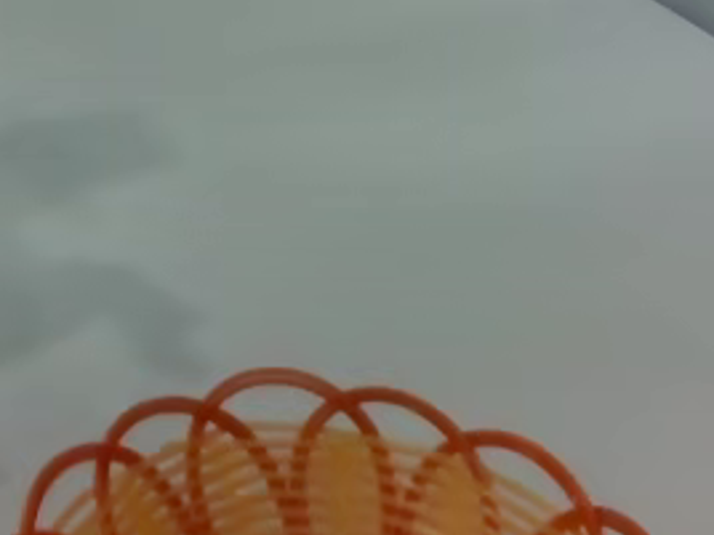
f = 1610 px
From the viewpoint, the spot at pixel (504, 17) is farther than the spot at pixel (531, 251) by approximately 185 mm.
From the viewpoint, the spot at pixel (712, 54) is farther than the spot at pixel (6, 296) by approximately 205 mm.
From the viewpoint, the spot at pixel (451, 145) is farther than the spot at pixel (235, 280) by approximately 96 mm.
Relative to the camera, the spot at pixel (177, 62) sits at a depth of 685 mm.
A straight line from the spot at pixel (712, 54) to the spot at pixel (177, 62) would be 237 mm long.
